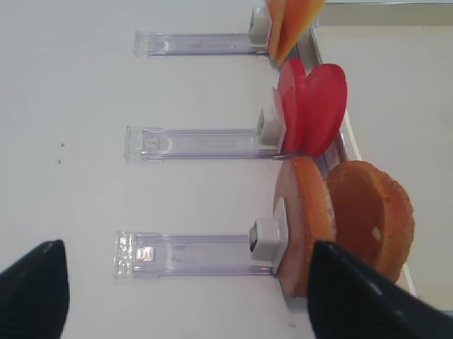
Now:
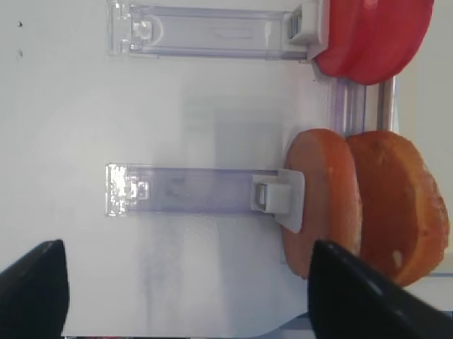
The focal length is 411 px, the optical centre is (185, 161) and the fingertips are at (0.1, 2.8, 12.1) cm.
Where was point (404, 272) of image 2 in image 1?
[385, 241]
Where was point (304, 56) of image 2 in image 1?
[275, 152]
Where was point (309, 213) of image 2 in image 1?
[293, 228]
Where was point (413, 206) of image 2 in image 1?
[372, 185]
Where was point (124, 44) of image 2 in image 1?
[137, 151]
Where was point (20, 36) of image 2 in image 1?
[60, 151]
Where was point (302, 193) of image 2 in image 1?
[285, 213]
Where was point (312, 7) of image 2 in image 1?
[269, 107]
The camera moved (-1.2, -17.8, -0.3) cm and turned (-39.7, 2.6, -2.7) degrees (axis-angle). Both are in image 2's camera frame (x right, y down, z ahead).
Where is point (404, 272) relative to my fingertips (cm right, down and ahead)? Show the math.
In image 1: (385, 241)
Lens distortion: small
Corrected for the turn = (385, 241) rotated by (39.7, -2.6, 2.7) degrees = (385, -52)
Disparity in y = -52 - 272 = -324 px
Pixels from centre = -52 - 161 = -213 px
Depth = (focal length * move down - pixels from centre * move ahead) / disparity = (411 * (-17.8) - (-213) * (-0.3)) / (-324) = (-7315.8 - 63.9) / (-324) = -7379.7 / (-324) = 22.8 cm
Right of the camera = (x - centre x) * depth / focal length = (404 - 185) * 22.8 / 411 = 12.1 cm
Down from the camera = (y - centre y) * depth / focal length = (272 - 161) * 22.8 / 411 = 6.2 cm
From the fingertips = (right, down, depth) - fingertips = (12.1, 6.2, 22.8) - (0.1, 2.8, 12.1) = (12.0, 3.4, 10.7) cm
If I closed now, would that point be between the fingertips? no
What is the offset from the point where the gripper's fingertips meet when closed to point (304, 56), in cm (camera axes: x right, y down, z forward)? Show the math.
In image 1: (275, 152)
Lens distortion: small
Corrected for the turn = (275, 152) rotated by (39.7, -2.6, 2.7) degrees = (289, -187)
Disparity in y = -187 - 56 = -243 px
Pixels from centre = -187 - 161 = -348 px
Depth = (focal length * move down - pixels from centre * move ahead) / disparity = (411 * (-17.8) - (-348) * (-0.3)) / (-243) = (-7315.8 - 104.4) / (-243) = -7420.2 / (-243) = 30.5 cm
Right of the camera = (x - centre x) * depth / focal length = (304 - 185) * 30.5 / 411 = 8.8 cm
Down from the camera = (y - centre y) * depth / focal length = (56 - 161) * 30.5 / 411 = -7.8 cm
From the fingertips = (right, down, depth) - fingertips = (8.8, -7.8, 30.5) - (0.1, 2.8, 12.1) = (8.7, -10.6, 18.4) cm
If I closed now, would that point be between the fingertips? no
